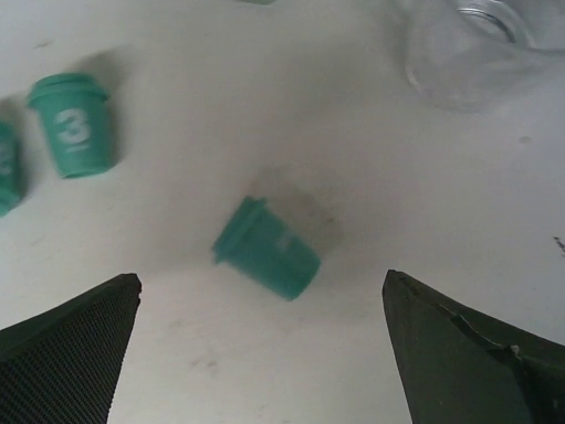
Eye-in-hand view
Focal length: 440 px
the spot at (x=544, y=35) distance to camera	8.0 in
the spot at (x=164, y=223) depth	8.3 in
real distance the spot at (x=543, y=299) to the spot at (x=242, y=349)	5.4 in
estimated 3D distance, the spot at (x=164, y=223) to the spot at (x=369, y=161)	4.1 in
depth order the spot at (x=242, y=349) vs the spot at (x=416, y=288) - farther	the spot at (x=242, y=349)
